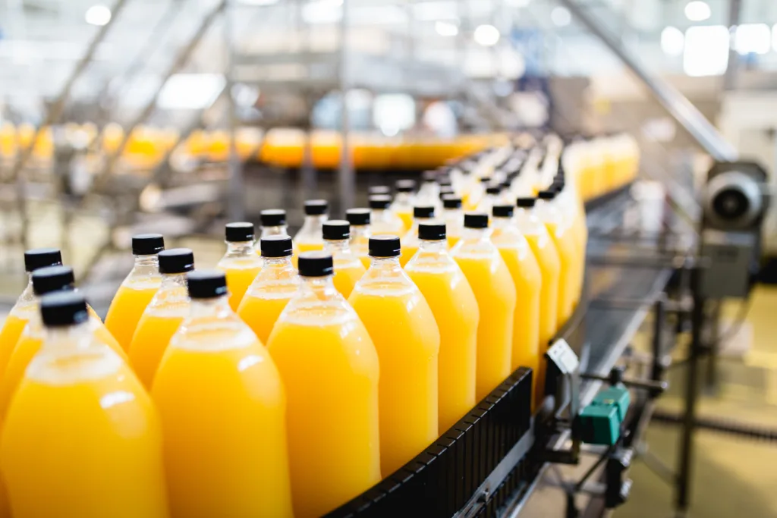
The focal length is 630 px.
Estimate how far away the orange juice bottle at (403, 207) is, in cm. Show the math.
Edge pixels: (411, 179), (405, 228)
Physical size ≈ 10.8 cm
Size in pixels = sqrt((411 - 405)^2 + (228 - 179)^2) = 49 px
Distance from the camera = focal length * physical size / size in pixels = 630 * 10.8 / 49 = 138.9 cm
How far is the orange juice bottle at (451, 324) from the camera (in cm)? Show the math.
Edge pixels: (426, 221), (466, 413)
Physical size ≈ 27.3 cm
Size in pixels = sqrt((466 - 426)^2 + (413 - 221)^2) = 196 px
Distance from the camera = focal length * physical size / size in pixels = 630 * 27.3 / 196 = 87.8 cm
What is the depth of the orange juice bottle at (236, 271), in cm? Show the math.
Edge pixels: (225, 225), (242, 297)
Physical size ≈ 10.3 cm
Size in pixels = sqrt((242 - 225)^2 + (297 - 225)^2) = 74 px
Distance from the camera = focal length * physical size / size in pixels = 630 * 10.3 / 74 = 87.7 cm
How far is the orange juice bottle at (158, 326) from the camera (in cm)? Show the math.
Edge pixels: (187, 248), (144, 386)
Physical size ≈ 16.5 cm
Size in pixels = sqrt((187 - 144)^2 + (386 - 248)^2) = 145 px
Distance from the camera = focal length * physical size / size in pixels = 630 * 16.5 / 145 = 71.7 cm
